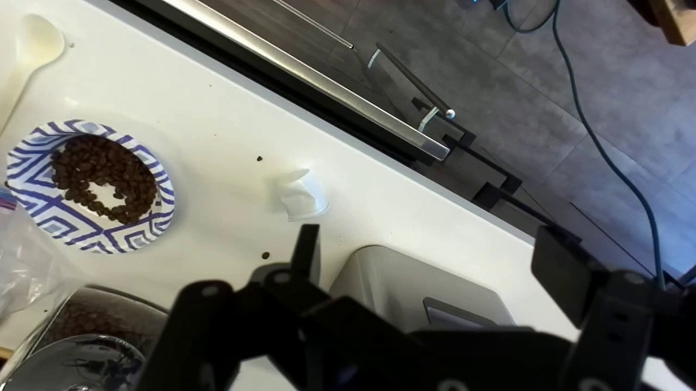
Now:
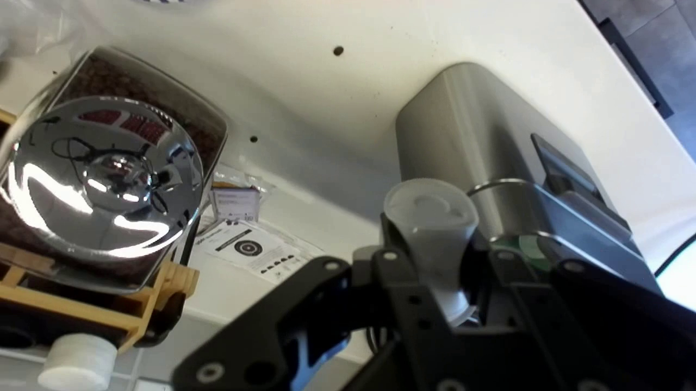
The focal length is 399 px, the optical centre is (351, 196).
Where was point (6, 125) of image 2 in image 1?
[5, 360]
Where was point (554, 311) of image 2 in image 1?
on the gripper
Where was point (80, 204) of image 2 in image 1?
out of view
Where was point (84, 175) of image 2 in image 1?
out of view
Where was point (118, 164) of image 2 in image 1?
out of view
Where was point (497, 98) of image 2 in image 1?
[393, 272]
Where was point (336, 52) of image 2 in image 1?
[264, 256]
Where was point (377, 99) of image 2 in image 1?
hidden
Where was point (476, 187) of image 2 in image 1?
hidden
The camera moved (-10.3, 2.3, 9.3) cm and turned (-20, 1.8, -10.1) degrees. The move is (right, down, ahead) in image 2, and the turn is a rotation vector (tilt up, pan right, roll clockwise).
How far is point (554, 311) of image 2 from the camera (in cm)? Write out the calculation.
Same point in image 1: it moves with the camera, so can't triangulate
Depth ≈ 9.3 cm
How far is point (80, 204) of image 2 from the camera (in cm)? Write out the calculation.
Same point in image 1: out of view, so can't triangulate
Depth ≈ 29.0 cm
